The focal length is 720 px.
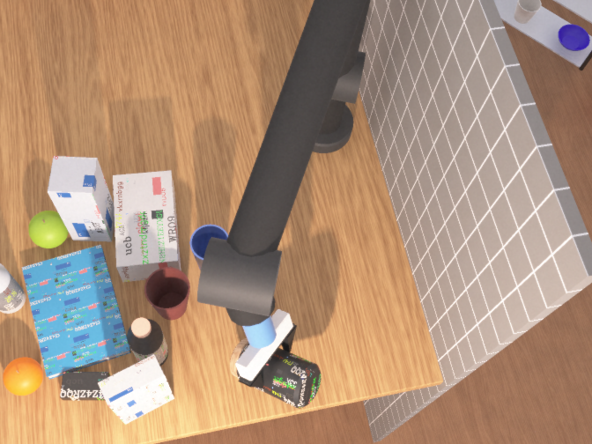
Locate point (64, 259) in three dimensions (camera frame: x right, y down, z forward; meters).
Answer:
(-0.433, 0.070, 1.345)

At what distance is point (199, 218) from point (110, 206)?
0.567ft

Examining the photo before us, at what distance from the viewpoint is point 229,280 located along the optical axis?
1.011 metres

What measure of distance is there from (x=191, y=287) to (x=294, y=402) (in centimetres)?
32.7

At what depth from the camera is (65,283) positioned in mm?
1326

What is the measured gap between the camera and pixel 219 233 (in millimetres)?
1308

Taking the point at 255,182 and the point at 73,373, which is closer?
the point at 255,182

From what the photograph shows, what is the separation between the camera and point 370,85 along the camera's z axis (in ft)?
4.864

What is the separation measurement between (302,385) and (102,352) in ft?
1.235

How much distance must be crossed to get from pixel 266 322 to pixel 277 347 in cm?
8.7

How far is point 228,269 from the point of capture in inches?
39.82

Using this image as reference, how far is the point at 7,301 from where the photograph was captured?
126.6cm

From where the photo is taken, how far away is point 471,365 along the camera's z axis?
3.831 ft

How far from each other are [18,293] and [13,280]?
35 mm

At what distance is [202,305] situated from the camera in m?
1.348

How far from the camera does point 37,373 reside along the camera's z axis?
122.9 cm

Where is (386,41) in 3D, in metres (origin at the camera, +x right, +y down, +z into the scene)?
(0.168, -0.336, 1.335)

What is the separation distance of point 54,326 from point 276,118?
0.581 metres

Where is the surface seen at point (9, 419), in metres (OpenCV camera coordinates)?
(-0.494, 0.341, 1.239)
